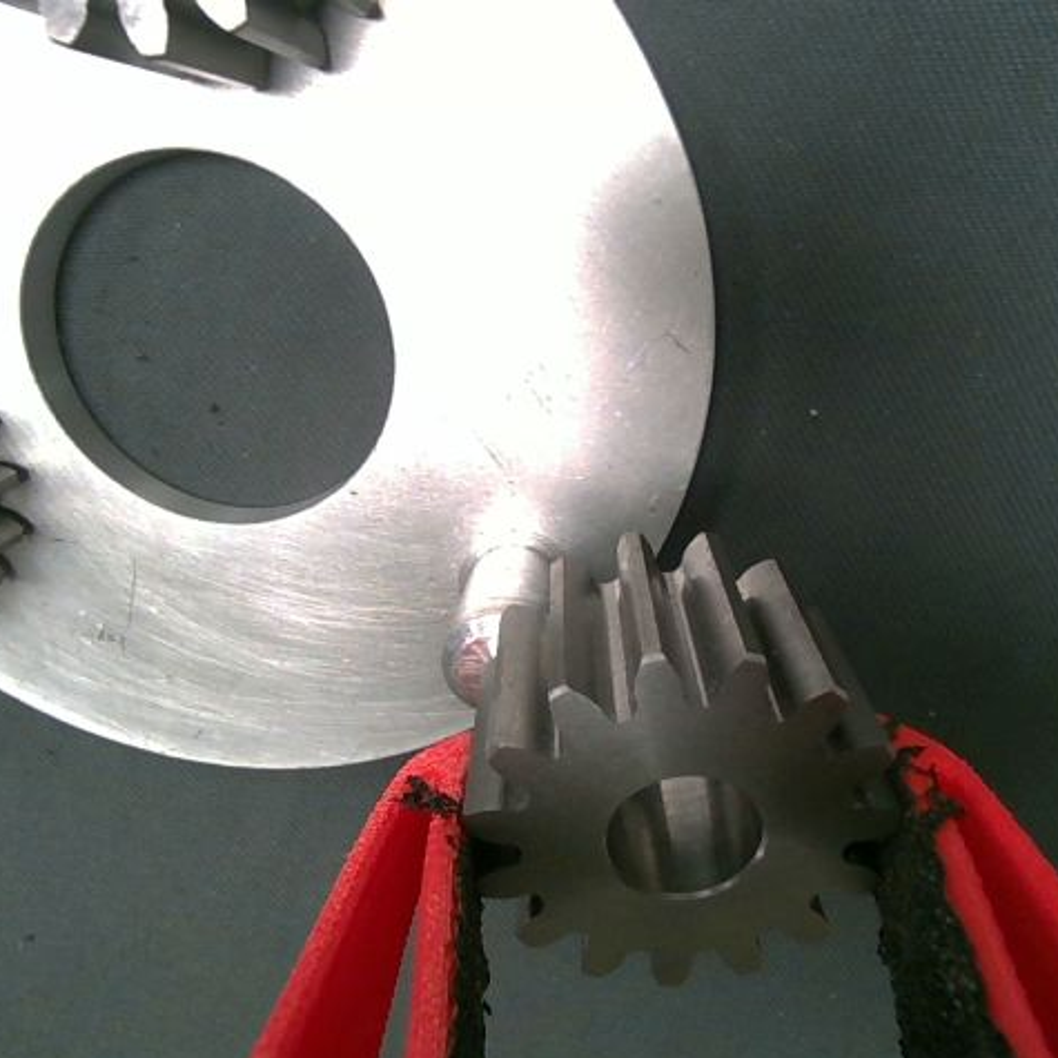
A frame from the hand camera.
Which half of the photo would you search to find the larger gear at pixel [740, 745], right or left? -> right
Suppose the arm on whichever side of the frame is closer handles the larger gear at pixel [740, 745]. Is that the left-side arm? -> no
